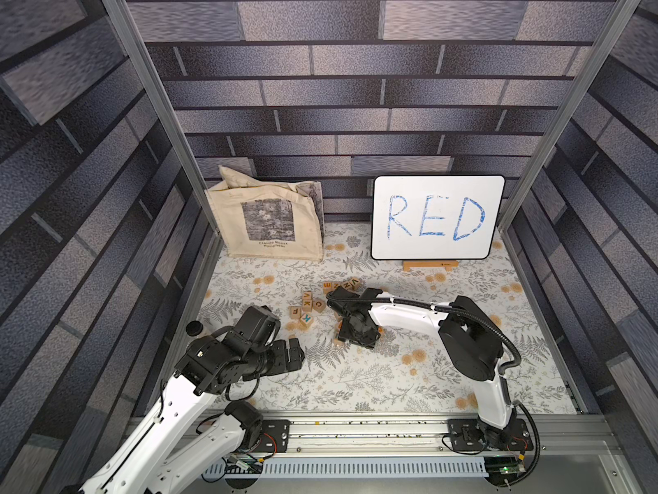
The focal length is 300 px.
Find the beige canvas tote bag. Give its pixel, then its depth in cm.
(276, 220), 102.2 cm
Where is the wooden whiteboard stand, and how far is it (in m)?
(407, 265), 1.068 m
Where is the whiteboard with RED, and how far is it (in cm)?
(415, 217), 98.3 cm
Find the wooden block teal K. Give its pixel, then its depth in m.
(306, 320), 0.932 m
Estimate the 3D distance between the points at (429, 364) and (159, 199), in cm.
94.0
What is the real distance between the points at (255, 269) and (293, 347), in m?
0.520
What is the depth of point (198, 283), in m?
1.115
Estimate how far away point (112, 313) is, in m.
0.709
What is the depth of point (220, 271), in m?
1.091
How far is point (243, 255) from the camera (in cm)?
112.3
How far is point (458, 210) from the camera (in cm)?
98.0
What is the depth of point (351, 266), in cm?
109.9
